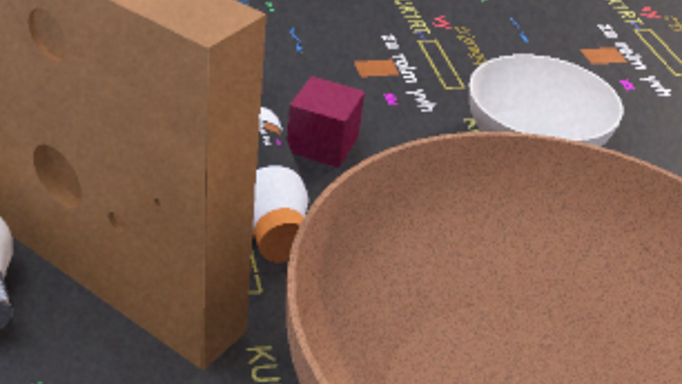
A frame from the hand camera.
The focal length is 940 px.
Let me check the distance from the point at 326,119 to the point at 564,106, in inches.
7.4 in
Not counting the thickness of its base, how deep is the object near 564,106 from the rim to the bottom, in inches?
1.4 in
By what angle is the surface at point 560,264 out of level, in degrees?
40°
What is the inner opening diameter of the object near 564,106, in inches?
3.8 in
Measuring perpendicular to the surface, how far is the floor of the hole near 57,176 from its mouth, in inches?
0.4 in
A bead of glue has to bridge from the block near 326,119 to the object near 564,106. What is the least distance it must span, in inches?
2.8 in
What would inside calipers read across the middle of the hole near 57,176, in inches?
1.5 in
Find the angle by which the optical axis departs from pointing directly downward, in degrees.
50°
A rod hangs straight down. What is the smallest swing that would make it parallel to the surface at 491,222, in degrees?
38°
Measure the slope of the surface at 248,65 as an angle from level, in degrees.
90°
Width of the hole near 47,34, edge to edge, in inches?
1.0 in
